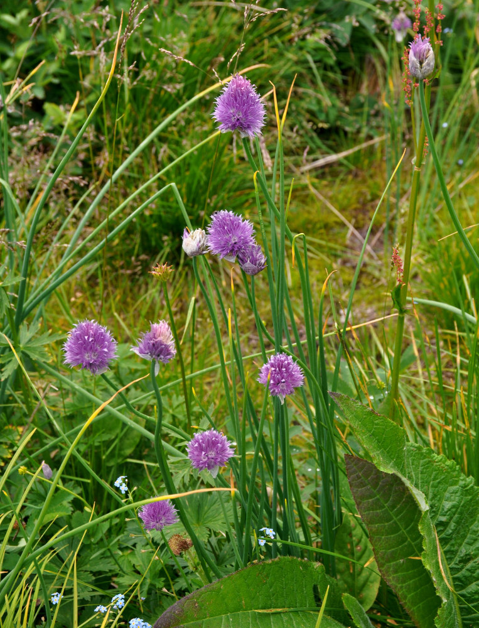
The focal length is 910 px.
the broad green leaf at (353, 570) depth from viewpoint (meters) = 0.550
